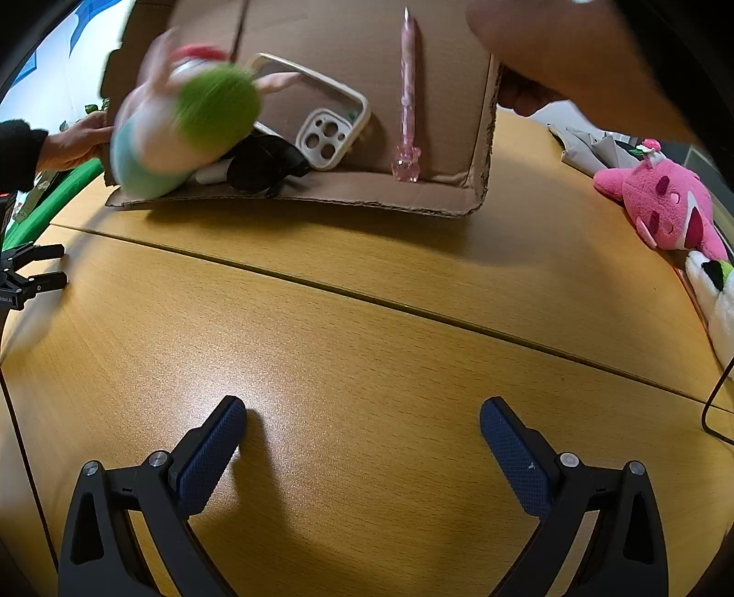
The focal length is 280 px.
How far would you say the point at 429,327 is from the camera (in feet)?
0.430

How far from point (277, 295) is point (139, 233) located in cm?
15.5

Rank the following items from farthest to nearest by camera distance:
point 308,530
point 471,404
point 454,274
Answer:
point 454,274 > point 471,404 > point 308,530

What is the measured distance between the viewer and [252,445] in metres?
0.097

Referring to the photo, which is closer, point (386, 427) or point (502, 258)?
point (386, 427)

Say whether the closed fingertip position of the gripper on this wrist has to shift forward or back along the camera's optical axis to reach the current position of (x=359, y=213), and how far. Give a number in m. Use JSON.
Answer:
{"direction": "forward", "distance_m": 0.048}

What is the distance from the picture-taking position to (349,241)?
16.2 cm

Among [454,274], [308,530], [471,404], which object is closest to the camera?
[308,530]

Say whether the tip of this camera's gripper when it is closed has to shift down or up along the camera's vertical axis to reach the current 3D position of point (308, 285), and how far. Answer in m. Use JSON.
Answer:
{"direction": "up", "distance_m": 0.049}

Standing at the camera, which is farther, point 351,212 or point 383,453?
point 351,212

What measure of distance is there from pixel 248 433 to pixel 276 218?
133 mm

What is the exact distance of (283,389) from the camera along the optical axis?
4.40 inches

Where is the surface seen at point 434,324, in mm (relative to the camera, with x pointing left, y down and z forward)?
(-32, 7, 132)

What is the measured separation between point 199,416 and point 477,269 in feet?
0.532

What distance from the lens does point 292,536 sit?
0.251ft

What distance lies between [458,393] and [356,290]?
0.070 metres

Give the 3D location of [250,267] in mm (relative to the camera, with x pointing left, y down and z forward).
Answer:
(65, -24, 149)

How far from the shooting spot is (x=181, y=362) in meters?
0.114

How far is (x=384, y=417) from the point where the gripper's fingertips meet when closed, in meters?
0.024

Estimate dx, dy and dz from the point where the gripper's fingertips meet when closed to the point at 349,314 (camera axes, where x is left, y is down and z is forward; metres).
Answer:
(0.009, -0.034, 0.005)

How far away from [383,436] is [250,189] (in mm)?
154

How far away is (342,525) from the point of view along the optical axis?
0.081 meters

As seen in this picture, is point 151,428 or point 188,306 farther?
point 188,306

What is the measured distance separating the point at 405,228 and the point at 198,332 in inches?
5.29

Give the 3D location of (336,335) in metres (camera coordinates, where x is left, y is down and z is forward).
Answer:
(0.014, 0.012, 0.128)

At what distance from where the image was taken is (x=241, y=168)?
145mm

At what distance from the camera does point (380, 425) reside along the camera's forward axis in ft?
0.343
